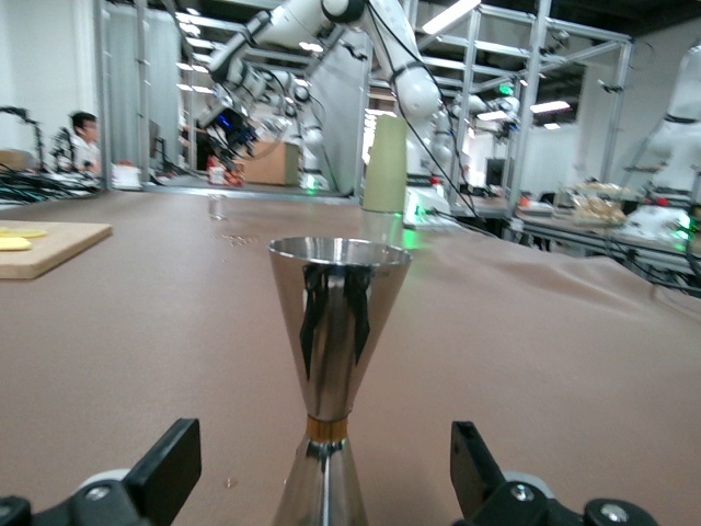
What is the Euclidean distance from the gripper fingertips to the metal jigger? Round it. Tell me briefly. 7 centimetres.
